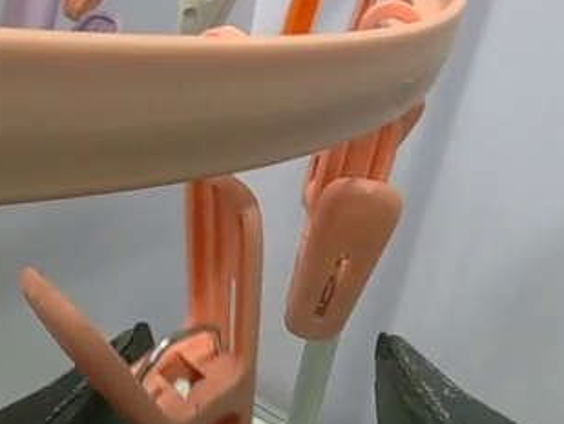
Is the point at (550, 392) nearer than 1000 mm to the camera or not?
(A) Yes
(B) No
A
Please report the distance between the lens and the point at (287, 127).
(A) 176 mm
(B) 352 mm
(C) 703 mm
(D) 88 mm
D
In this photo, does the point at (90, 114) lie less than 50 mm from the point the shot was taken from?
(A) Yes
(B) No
B
